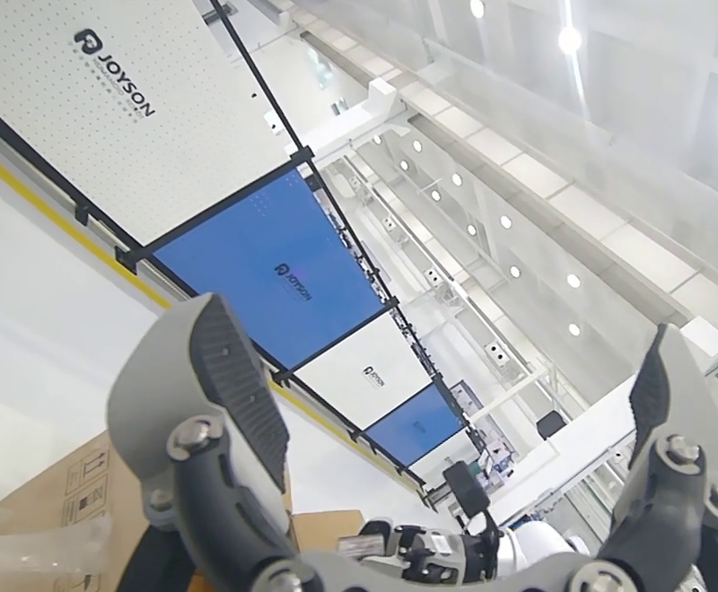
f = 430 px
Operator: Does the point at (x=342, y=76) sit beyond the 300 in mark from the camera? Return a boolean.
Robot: true
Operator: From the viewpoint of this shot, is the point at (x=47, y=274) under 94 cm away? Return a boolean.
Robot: false
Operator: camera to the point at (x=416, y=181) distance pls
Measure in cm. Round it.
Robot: Approximately 1301 cm.
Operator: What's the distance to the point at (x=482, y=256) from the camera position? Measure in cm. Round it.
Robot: Roughly 1216 cm.
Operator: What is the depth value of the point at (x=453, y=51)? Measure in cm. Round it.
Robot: Estimated at 1137 cm.
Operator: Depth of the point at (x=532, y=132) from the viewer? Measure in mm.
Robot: I'd say 10454 mm.
